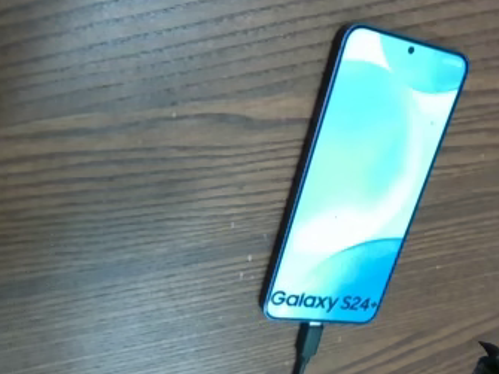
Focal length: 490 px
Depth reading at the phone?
approximately 23.6 centimetres
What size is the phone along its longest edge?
approximately 15.5 centimetres
